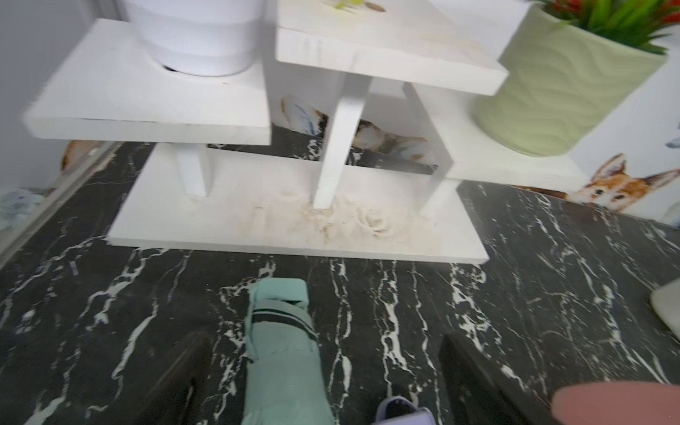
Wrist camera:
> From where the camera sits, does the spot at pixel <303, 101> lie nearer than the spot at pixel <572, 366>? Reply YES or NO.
NO.
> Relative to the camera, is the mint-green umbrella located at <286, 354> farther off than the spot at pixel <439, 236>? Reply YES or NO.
NO.
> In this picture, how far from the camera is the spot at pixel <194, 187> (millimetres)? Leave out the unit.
293
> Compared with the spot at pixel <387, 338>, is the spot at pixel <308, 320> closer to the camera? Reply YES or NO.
YES.
